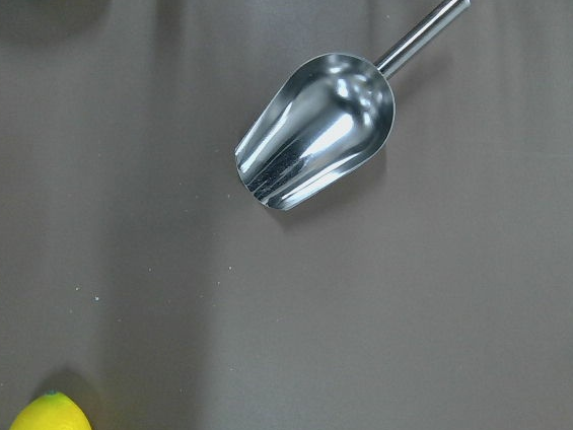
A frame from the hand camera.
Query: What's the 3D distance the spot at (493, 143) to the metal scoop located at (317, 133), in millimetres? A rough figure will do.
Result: Just about 163 mm.
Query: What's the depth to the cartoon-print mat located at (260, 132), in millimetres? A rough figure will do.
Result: I can't find the cartoon-print mat in this picture.
